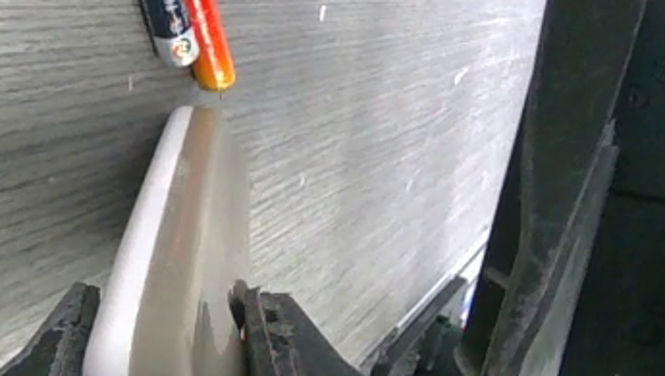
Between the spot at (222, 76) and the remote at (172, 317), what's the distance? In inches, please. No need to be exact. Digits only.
5
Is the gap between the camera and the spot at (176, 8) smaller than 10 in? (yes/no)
yes
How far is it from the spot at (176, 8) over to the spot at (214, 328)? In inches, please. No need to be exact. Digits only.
4
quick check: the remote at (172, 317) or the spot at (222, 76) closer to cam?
remote at (172, 317)
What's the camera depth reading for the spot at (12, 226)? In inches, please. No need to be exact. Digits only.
6
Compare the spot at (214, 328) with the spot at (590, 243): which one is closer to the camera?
spot at (214, 328)
